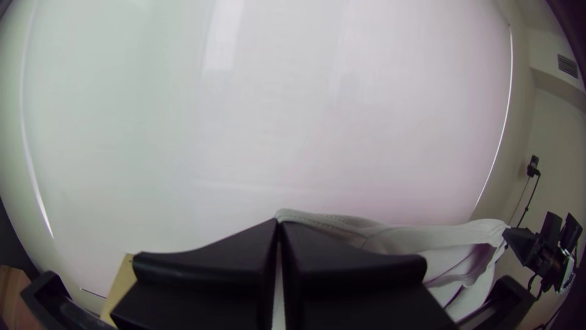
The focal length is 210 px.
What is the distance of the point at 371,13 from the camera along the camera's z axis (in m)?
0.317

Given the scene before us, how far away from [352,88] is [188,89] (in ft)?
1.030

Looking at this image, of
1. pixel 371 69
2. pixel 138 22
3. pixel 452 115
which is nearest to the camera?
pixel 138 22

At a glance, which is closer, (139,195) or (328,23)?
(328,23)

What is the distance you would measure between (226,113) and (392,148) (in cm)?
38.8

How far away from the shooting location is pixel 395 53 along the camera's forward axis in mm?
362

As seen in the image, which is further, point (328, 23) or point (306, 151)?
point (306, 151)

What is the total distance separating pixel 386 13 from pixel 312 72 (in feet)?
0.757

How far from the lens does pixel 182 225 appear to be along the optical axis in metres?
0.443

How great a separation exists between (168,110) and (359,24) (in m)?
0.407

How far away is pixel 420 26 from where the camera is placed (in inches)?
13.16

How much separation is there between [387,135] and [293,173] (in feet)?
0.790

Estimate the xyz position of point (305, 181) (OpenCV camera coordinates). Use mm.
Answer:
(56, 31, 455)

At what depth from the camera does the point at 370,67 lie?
0.372m

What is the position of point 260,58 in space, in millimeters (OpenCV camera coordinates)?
(-34, -191, 335)

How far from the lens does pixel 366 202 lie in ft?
1.687

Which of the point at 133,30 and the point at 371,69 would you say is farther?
the point at 371,69

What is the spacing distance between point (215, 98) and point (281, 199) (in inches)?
9.89

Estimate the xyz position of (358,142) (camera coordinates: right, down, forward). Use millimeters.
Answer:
(172, -56, 440)

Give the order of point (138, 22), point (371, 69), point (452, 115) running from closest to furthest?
1. point (138, 22)
2. point (371, 69)
3. point (452, 115)

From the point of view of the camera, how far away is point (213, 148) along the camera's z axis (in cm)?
38.8

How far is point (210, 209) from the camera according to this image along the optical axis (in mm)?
439

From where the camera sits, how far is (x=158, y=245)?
1.484ft
